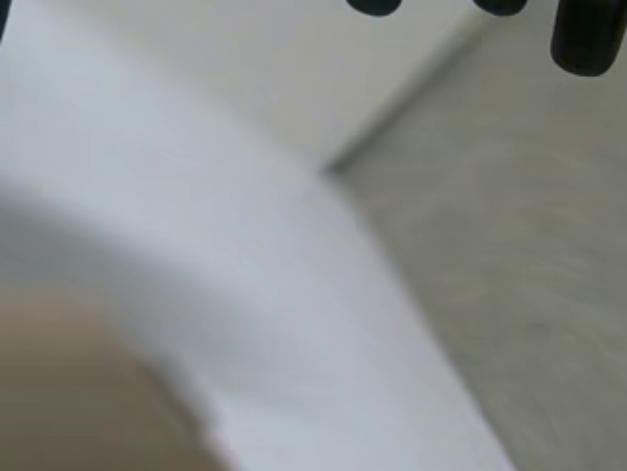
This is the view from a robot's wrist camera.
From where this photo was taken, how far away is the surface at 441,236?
0.859 meters
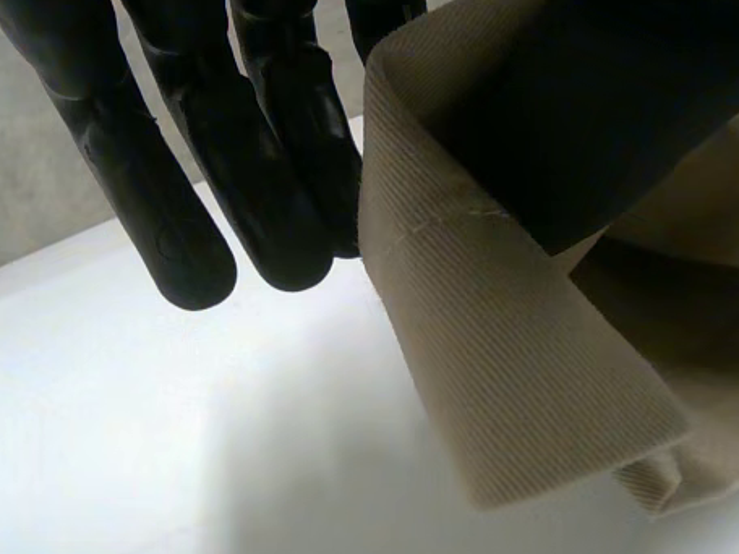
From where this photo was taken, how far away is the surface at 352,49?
0.677 meters
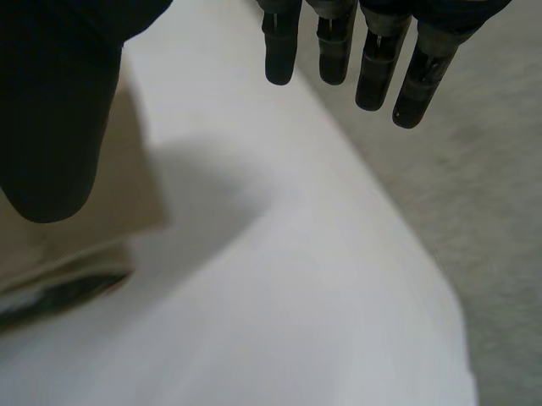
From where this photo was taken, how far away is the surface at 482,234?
0.550 meters
